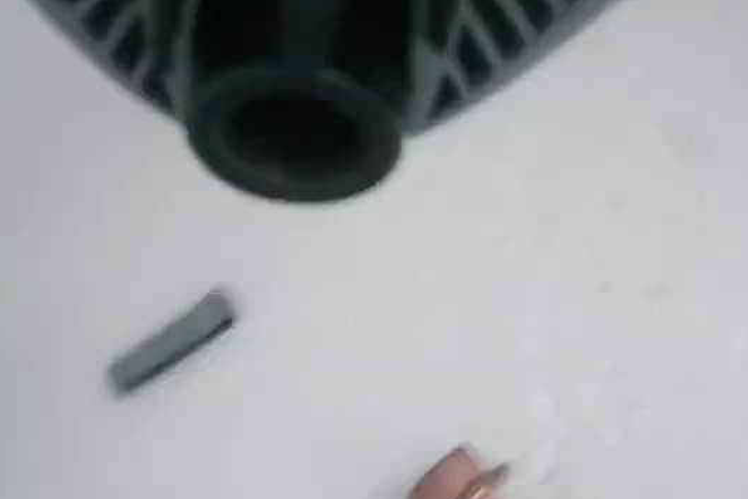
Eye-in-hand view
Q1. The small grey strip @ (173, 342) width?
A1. 1.4 cm

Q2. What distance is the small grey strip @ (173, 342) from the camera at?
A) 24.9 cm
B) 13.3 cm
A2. A)

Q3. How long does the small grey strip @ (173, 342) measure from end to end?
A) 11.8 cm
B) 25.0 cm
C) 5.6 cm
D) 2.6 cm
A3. C)

